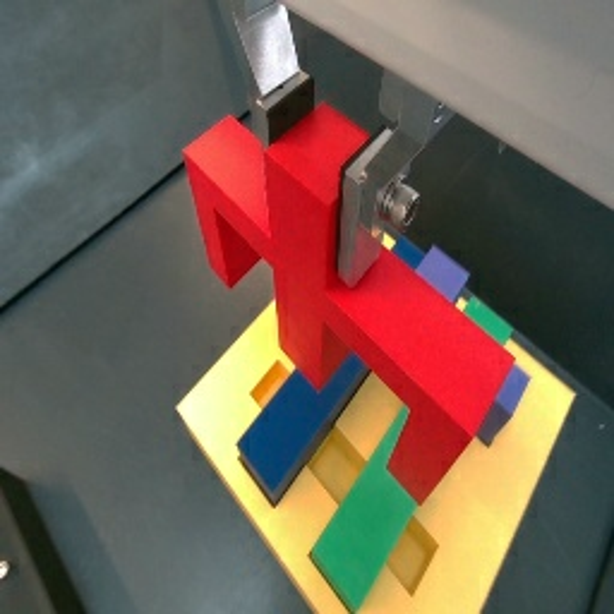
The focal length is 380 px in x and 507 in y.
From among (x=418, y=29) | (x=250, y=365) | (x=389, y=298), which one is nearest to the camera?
(x=418, y=29)

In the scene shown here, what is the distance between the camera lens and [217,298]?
1.345 ft

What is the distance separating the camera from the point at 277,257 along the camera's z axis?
16.0cm

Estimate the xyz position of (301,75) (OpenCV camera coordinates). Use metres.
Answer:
(0.000, -0.062, 0.134)

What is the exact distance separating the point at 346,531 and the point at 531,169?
0.910 feet

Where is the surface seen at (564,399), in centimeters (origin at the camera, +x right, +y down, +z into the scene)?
(21.5, 5.7, 30.1)

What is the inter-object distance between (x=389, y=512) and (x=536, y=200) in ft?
0.808

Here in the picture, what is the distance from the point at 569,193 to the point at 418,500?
0.848 ft

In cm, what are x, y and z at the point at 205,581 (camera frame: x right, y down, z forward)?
(-7.6, 16.5, 29.6)

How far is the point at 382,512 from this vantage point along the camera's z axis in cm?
24.1

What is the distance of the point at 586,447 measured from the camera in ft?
1.116

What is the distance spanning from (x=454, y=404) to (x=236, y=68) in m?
0.512

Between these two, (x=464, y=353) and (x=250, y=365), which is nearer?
(x=464, y=353)

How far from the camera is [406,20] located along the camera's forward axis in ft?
0.226

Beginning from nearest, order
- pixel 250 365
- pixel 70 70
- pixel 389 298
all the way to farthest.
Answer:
pixel 389 298 → pixel 250 365 → pixel 70 70

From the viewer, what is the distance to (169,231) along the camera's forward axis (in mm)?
451

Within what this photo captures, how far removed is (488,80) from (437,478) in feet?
0.396

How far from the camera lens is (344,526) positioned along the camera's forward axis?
0.780ft

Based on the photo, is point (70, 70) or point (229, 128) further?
point (70, 70)

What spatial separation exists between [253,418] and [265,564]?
9.1 centimetres

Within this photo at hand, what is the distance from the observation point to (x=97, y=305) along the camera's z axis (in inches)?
16.00

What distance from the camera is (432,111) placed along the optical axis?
3.78 inches

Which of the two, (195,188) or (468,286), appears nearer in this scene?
(195,188)
